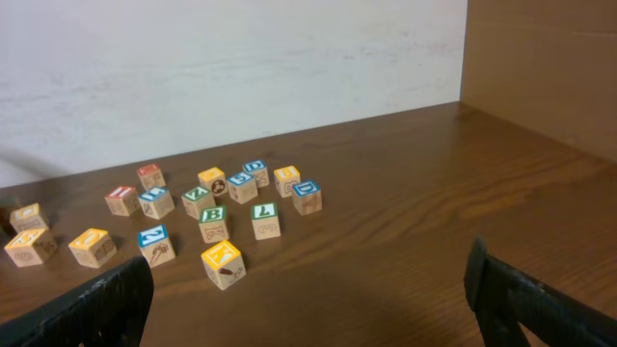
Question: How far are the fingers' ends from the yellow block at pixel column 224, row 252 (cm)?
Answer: roughly 23.4 cm

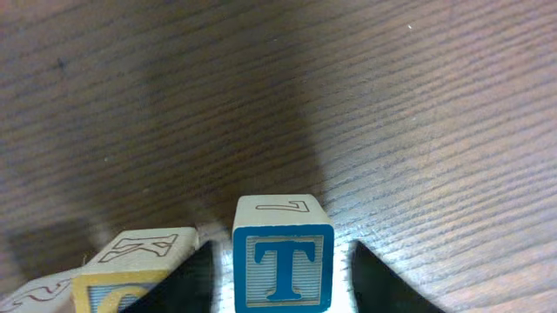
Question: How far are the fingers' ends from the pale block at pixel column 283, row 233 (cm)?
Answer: roughly 1.9 cm

